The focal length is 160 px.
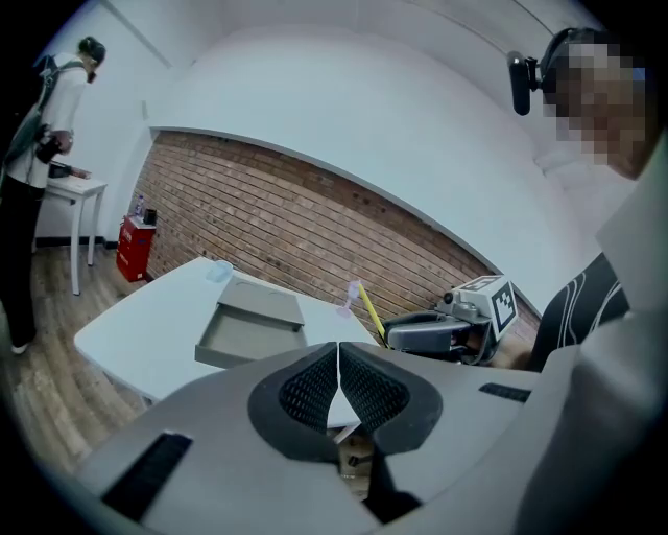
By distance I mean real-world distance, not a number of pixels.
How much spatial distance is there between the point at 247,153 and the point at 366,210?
0.909 metres

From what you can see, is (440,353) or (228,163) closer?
(440,353)

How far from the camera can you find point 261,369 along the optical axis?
64mm

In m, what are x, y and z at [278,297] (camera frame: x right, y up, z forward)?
(-0.188, -0.102, 0.504)

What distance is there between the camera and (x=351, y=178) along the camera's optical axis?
2.666 feet

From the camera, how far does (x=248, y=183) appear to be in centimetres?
89.4

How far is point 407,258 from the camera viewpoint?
0.941 metres

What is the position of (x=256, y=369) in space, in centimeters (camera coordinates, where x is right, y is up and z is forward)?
(-3.8, -5.0, 6.4)

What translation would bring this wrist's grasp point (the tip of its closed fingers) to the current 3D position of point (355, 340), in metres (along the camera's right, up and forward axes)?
(0.070, -0.223, 0.450)

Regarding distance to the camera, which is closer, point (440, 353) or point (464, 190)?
point (440, 353)

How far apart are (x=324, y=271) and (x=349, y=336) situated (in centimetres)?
46.6

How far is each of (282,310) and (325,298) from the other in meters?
0.535

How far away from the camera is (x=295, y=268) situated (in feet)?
3.106

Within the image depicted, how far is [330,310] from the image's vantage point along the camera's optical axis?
2.393 feet

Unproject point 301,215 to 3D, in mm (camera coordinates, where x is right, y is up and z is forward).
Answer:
(-203, 311, 918)

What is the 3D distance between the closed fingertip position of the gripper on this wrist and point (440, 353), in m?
0.137

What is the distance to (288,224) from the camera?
92.3cm

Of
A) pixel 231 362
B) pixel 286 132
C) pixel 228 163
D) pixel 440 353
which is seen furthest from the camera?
pixel 228 163

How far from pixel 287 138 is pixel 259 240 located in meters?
0.638

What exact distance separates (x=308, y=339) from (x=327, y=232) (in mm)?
642

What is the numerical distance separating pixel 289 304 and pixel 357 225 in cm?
63.5

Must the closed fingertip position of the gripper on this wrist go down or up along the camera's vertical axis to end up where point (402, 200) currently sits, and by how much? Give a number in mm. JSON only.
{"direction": "up", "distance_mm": 417}

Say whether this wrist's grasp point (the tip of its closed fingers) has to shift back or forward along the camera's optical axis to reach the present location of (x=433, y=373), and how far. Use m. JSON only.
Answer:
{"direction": "back", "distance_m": 0.056}

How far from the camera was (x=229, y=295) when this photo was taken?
0.372m

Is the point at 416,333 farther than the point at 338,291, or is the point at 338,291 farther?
the point at 338,291

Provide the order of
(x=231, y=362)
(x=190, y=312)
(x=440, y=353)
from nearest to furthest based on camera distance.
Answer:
(x=440, y=353) < (x=231, y=362) < (x=190, y=312)

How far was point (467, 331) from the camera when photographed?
15.3 centimetres
